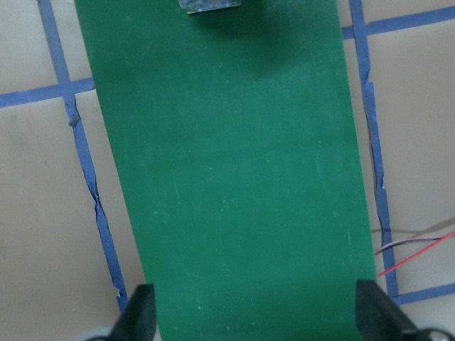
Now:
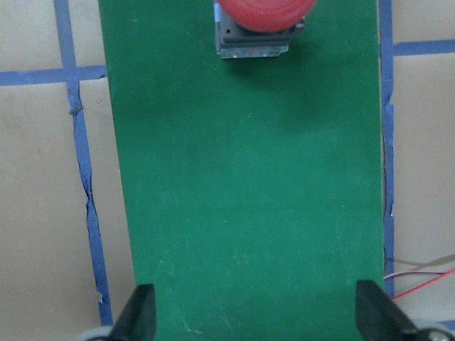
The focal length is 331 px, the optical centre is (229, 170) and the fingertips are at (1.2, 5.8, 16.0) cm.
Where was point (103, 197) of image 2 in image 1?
[109, 199]
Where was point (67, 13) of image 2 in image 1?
[56, 32]
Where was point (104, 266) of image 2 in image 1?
[117, 263]
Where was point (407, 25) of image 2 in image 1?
[377, 4]
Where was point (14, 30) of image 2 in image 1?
[10, 55]
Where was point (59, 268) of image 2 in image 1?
[77, 269]
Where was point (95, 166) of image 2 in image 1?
[98, 171]
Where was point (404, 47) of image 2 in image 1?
[376, 26]
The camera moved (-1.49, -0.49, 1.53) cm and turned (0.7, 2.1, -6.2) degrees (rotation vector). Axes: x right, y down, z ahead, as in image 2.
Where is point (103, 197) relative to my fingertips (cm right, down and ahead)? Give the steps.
In image 1: (109, 199)
Lens distortion: small
With the camera's turn undone = (109, 199) rotated by (-0.7, -2.1, 6.2) degrees = (92, 190)
Shift in x = 92 - 103 = -11 px
Pixels from centre = 92 - 229 = -137 px
Depth = (focal length * move right - pixels from centre * move ahead) / shift = (331 * (-1.49) - (-137) * 1.53) / (-11) = (-493.19 - (-209.61)) / (-11) = -283.58 / (-11) = 25.8 cm
Right of the camera = (x - centre x) * depth / focal length = (103 - 229) * 25.8 / 331 = -9.8 cm
Down from the camera = (y - centre y) * depth / focal length = (197 - 170) * 25.8 / 331 = 2.1 cm
From the fingertips = (right, down, depth) - fingertips = (-9.8, 2.1, 25.8) - (1.2, 5.8, 16.0) = (-11.0, -3.7, 9.8) cm
Is that point where the fingertips would close? no
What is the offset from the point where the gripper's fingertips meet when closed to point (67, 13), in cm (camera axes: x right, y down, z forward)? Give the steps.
In image 1: (56, 32)
Lens distortion: small
With the camera's turn undone = (56, 32) rotated by (-0.7, -2.1, 6.2) degrees = (57, 15)
Shift in x = 57 - 67 = -10 px
Pixels from centre = 57 - 229 = -172 px
Depth = (focal length * move right - pixels from centre * move ahead) / shift = (331 * (-1.49) - (-172) * 1.53) / (-10) = (-493.19 - (-263.16)) / (-10) = -230.03 / (-10) = 23.0 cm
Right of the camera = (x - centre x) * depth / focal length = (67 - 229) * 23.0 / 331 = -11.3 cm
Down from the camera = (y - centre y) * depth / focal length = (13 - 170) * 23.0 / 331 = -10.9 cm
From the fingertips = (right, down, depth) - fingertips = (-11.3, -10.9, 23.0) - (1.2, 5.8, 16.0) = (-12.5, -16.7, 7.0) cm
Is that point where the fingertips would close? no
